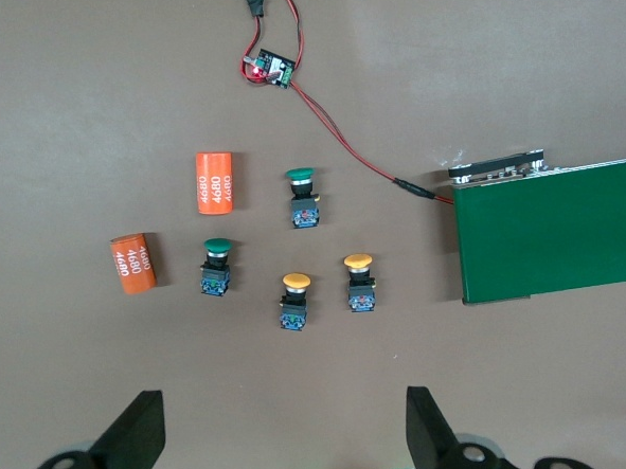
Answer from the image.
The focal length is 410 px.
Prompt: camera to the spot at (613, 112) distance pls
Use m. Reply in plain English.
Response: The depth at the spot at (613, 112) is 0.524 m.

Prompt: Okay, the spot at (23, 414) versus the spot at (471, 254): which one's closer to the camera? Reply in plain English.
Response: Between the spot at (23, 414) and the spot at (471, 254), the one more in the foreground is the spot at (471, 254).

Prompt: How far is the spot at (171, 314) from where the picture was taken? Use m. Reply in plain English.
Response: The camera is separated from the spot at (171, 314) by 0.635 m.

